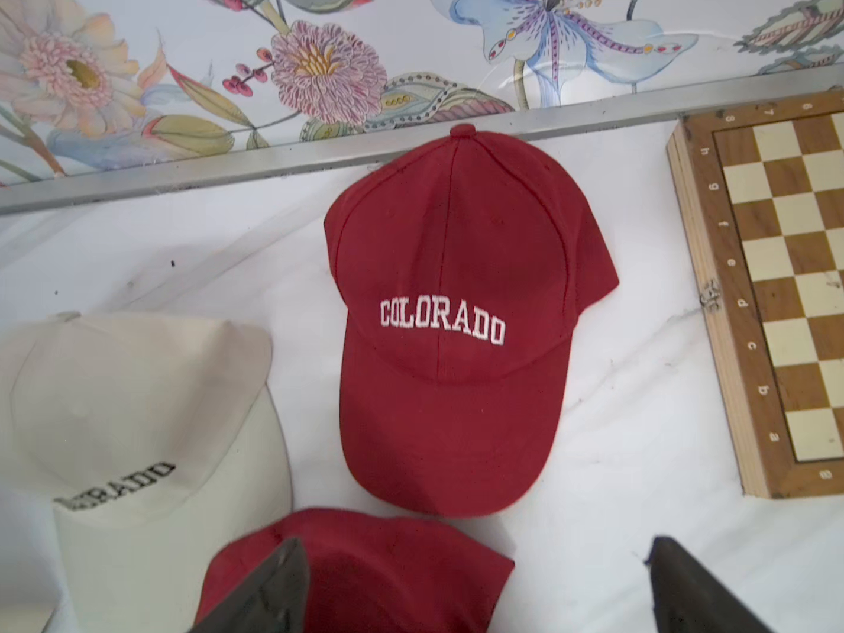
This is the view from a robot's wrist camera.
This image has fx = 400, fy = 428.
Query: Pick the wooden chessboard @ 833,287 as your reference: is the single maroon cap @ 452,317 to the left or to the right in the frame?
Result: left
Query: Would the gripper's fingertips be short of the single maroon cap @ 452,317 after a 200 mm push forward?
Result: no
